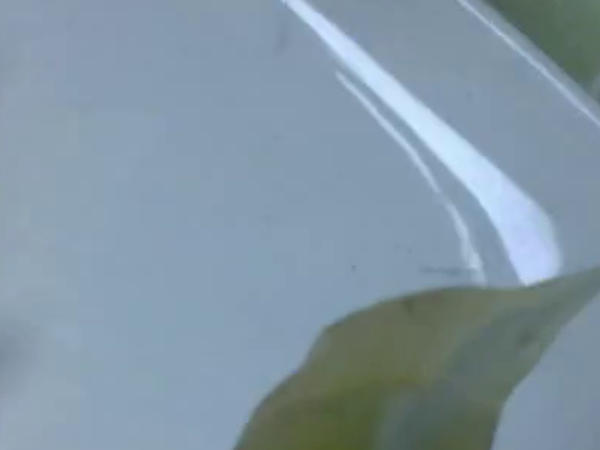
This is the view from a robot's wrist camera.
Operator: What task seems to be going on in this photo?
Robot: The task isn't clear, but the camera seems to be held close over a glossy pale surface, perhaps to handle something on it.
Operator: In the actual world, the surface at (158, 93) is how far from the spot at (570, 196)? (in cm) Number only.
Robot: 6.6
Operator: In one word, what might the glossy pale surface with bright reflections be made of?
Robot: Ceramic
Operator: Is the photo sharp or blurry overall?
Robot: The photo is blurry, with soft edges and little fine detail.
